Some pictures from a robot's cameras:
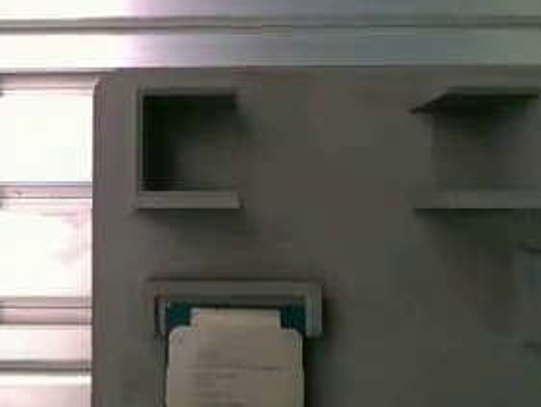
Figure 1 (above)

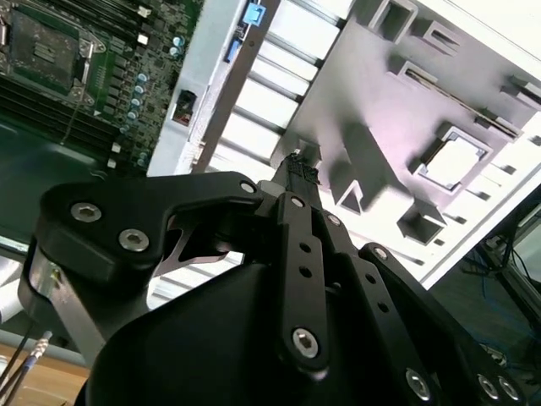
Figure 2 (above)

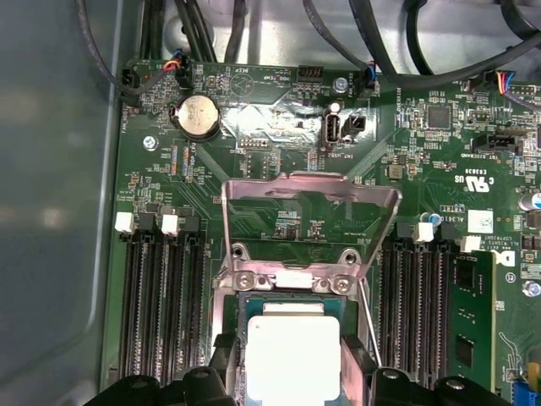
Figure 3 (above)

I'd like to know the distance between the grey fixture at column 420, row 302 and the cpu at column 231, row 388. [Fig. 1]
roughly 7cm
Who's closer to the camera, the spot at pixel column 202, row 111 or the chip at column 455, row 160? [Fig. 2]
the spot at pixel column 202, row 111
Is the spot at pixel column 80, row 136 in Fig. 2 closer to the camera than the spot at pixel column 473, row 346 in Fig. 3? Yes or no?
no
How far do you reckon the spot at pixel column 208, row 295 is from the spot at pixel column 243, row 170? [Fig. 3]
roughly 6cm
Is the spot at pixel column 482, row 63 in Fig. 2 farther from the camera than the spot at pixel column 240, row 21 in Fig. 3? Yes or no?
yes
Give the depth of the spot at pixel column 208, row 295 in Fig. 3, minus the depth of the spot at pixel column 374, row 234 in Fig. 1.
-10cm
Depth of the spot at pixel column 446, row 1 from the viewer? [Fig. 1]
roughly 28cm
